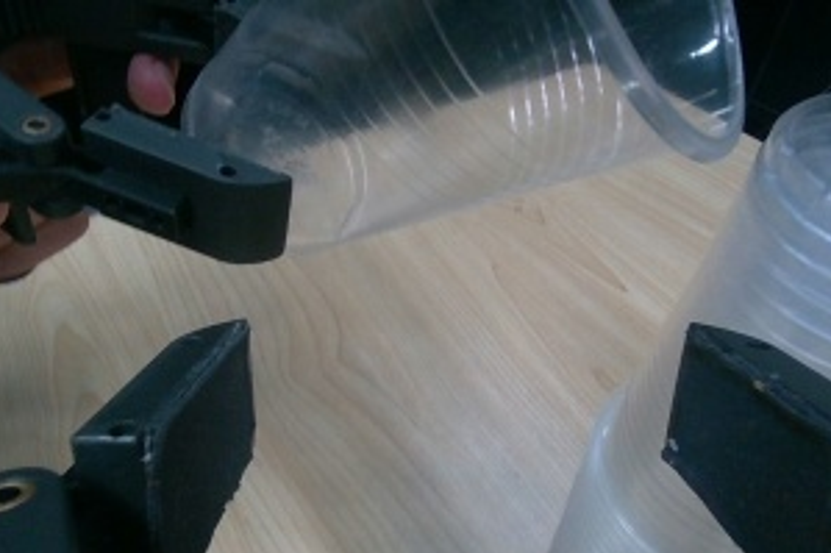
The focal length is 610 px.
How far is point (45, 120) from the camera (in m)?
0.114
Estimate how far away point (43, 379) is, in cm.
30.4
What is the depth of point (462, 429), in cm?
27.9
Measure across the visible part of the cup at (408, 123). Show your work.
True size: about 10.9 cm
Edges: (184, 123), (740, 123)
Size in pixels = 740 - 184 = 556 px
